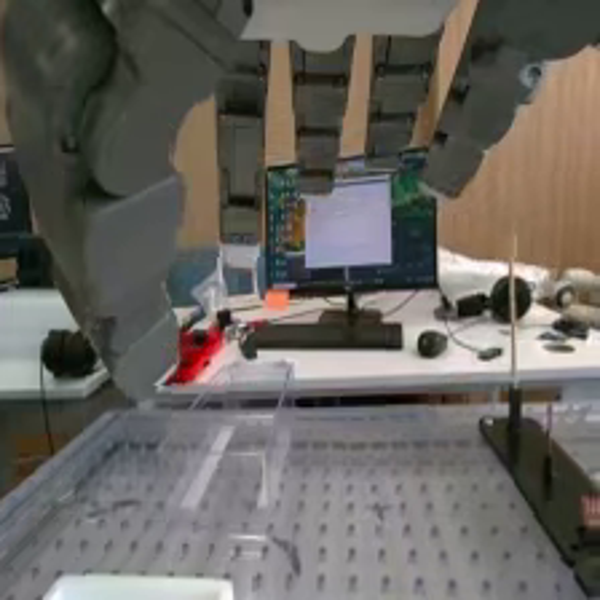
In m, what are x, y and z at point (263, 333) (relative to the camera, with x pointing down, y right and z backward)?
(0.077, -0.118, -1.084)

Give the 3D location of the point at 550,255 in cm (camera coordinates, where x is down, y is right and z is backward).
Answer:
(-21.7, 165.3, -243.8)

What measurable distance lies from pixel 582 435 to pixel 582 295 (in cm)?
237.4

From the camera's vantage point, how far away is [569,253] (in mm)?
2446

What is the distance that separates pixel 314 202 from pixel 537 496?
0.93 metres

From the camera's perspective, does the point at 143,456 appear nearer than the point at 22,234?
Yes

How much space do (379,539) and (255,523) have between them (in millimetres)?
112

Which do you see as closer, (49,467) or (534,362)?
(49,467)

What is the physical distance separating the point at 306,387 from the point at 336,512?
1.522 feet

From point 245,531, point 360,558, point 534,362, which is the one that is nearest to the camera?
point 360,558

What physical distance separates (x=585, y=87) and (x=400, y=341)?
2406 mm

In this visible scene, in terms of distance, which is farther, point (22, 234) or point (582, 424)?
point (22, 234)

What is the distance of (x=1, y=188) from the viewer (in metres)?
1.31

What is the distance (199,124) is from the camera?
2.76 m

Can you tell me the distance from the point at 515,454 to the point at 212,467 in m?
0.32

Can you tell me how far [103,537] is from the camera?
340mm

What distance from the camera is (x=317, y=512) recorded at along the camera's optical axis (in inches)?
13.64

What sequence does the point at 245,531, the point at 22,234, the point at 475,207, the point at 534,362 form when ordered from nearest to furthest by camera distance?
the point at 245,531
the point at 534,362
the point at 22,234
the point at 475,207

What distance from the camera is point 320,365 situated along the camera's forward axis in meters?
0.87

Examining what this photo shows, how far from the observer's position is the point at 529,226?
94.94 inches

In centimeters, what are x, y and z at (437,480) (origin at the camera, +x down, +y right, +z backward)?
(14.1, 13.7, -37.4)

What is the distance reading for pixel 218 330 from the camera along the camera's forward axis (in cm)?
107.7

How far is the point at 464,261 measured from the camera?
3.693 feet
